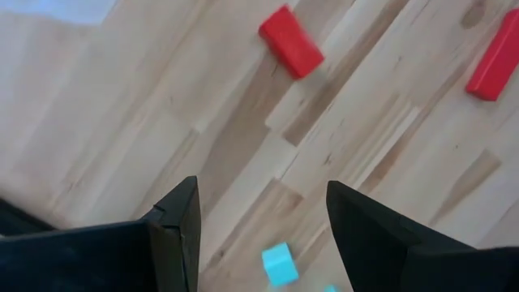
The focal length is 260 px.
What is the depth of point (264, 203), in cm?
29.4
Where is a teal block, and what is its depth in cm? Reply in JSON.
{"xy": [277, 264], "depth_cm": 27.8}
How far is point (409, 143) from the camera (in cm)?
29.5
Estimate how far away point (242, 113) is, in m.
0.272
